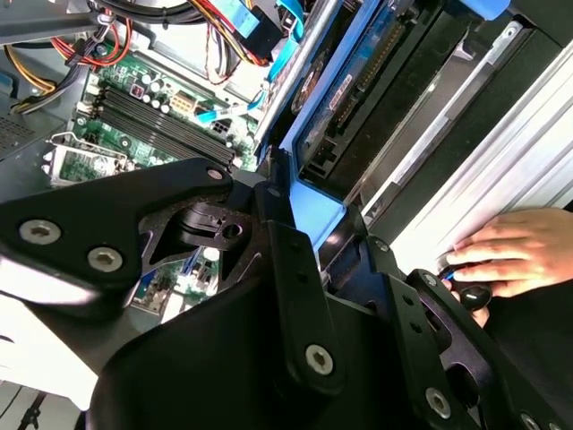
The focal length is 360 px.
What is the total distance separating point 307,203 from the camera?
0.466ft

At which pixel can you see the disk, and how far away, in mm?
[354, 84], 131 mm

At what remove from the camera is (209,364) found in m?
0.062

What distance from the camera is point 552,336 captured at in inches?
18.09

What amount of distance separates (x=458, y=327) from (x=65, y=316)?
99mm

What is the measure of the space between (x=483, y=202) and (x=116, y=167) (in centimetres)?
40.3

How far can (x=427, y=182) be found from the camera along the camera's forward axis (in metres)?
0.198

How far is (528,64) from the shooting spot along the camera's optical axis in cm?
16.6

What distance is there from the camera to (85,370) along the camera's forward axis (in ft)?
0.197

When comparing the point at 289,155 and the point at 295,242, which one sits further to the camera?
the point at 289,155

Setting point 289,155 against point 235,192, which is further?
point 289,155

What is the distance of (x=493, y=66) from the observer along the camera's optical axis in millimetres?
172

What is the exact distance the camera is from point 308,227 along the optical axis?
0.479ft

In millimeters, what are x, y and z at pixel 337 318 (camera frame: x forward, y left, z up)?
(85, -13, -25)

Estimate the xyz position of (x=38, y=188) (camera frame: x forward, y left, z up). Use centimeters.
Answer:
(34.7, 24.5, 2.4)

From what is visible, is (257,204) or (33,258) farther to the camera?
(257,204)

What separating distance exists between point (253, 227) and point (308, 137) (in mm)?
63

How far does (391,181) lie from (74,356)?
18.1 centimetres
